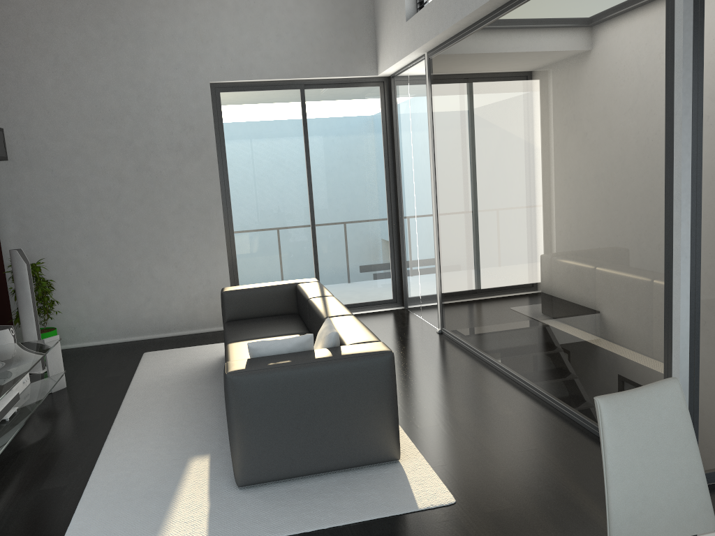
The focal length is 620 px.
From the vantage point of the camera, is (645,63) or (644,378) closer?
(645,63)

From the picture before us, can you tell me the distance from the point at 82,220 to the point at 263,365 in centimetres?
414

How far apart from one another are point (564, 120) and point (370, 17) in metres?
3.88

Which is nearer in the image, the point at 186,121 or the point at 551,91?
the point at 551,91

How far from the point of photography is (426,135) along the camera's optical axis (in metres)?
6.06

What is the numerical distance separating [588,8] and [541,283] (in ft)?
5.57

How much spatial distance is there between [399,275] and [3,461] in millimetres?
4628

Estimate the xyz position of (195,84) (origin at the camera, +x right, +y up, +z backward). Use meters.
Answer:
(-1.72, 1.94, -6.56)

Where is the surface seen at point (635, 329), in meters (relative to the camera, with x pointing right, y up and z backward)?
(1.44, -0.32, -3.21)

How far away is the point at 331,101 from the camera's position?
23.0ft

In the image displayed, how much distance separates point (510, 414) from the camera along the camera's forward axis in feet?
13.3

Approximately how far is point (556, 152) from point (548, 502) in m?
2.02

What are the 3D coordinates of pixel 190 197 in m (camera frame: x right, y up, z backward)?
(-1.80, 0.76, -6.70)

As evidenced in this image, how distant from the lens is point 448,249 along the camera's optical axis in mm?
5763

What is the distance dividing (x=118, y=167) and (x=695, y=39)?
217 inches

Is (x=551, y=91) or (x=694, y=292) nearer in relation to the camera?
(x=694, y=292)

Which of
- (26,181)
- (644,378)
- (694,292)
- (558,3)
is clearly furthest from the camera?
(26,181)

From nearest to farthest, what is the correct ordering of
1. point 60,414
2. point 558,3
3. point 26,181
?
point 558,3, point 60,414, point 26,181

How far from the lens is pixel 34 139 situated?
6289mm

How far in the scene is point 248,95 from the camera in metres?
6.79

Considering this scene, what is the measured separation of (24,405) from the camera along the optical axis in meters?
4.47

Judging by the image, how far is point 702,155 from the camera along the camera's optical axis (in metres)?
2.79

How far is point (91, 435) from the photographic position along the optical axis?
4190 millimetres
